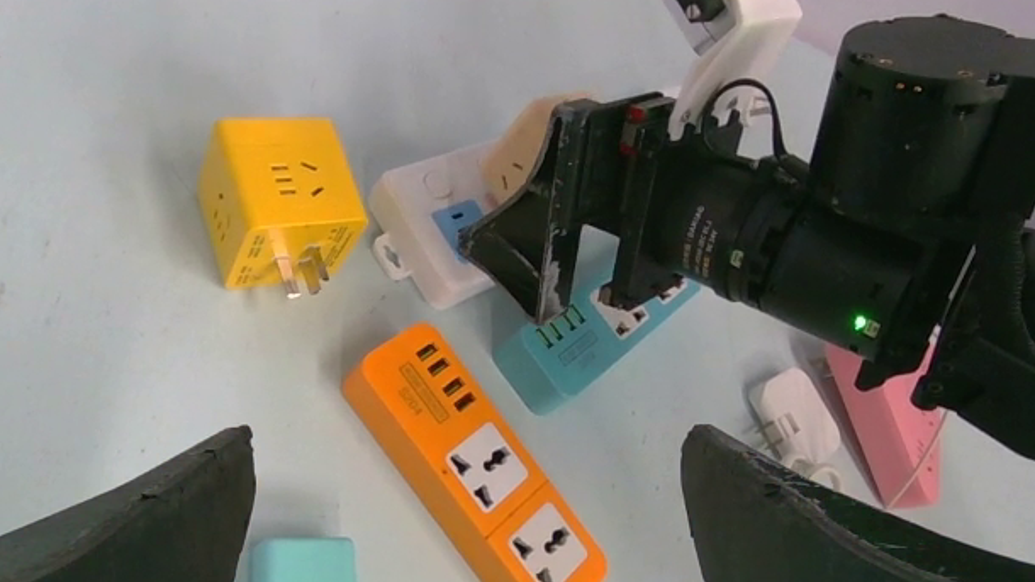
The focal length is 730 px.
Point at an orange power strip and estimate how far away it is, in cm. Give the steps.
Location: (475, 477)
Opposite edges: (433, 514), (522, 447)
Apparent span = √((522 − 433)² + (514 − 447)²) = 111 px
Physical span ≈ 5.6 cm
Distance = focal length × physical span / apparent span = 730 × 5.6 / 111 = 36.8 cm
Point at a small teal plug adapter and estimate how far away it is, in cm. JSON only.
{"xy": [301, 567], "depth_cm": 29.9}
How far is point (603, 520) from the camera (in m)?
0.41
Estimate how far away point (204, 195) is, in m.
0.35
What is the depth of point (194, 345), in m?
0.34
